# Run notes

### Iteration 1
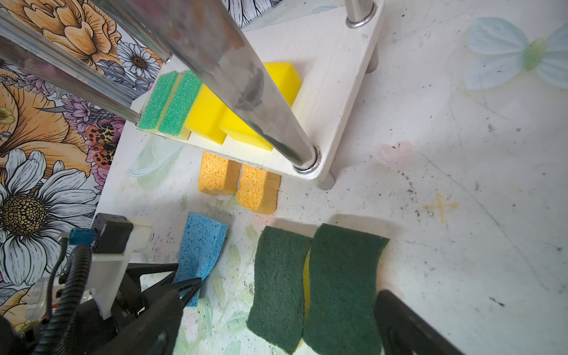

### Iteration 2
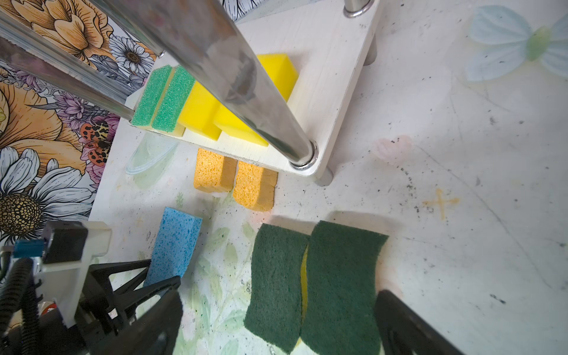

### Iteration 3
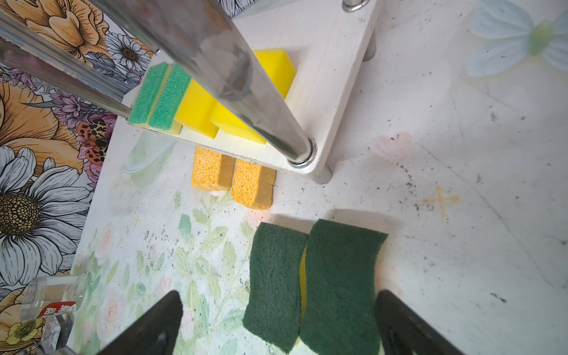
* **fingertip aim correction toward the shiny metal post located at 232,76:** Left 0.02 m, up 0.09 m
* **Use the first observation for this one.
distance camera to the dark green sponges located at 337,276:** 0.19 m
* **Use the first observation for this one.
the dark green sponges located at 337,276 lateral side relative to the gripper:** Right
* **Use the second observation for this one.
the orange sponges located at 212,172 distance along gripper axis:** 0.23 m
